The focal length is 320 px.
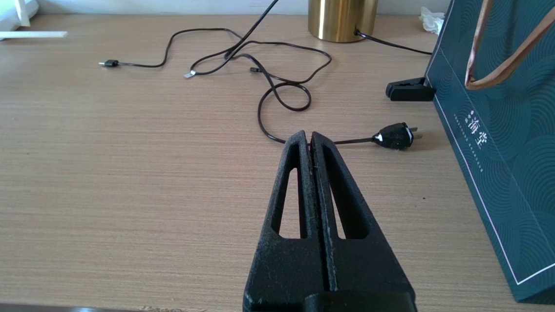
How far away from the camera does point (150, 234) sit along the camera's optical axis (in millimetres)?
294

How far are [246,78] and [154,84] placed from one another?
0.134 m

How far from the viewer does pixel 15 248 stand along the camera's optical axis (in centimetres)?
28.9

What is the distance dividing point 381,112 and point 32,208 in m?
0.406

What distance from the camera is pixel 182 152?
14.32 inches

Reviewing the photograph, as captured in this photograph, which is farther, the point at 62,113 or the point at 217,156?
the point at 62,113

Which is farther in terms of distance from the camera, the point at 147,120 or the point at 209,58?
the point at 209,58

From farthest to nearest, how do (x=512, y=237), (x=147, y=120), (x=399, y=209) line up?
(x=147, y=120), (x=399, y=209), (x=512, y=237)

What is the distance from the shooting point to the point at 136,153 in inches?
14.39

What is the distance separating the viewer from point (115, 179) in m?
0.340

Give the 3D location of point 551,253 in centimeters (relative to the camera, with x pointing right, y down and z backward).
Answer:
(19.4, 6.9, -21.5)

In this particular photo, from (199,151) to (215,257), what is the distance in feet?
0.436

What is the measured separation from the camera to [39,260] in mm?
280

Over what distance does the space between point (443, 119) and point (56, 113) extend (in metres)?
0.501

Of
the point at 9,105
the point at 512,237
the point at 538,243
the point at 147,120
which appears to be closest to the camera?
the point at 538,243

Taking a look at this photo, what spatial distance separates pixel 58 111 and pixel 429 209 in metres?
0.474

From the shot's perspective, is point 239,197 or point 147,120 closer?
point 239,197

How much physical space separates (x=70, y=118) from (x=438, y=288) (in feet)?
1.521

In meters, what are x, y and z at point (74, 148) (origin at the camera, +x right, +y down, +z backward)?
(-0.242, -0.009, -0.374)

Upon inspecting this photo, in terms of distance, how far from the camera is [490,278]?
0.257 metres

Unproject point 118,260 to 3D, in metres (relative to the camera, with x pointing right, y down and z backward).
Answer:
(-0.140, 0.093, -0.277)

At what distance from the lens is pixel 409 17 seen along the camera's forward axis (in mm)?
567

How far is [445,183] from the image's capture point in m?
0.325
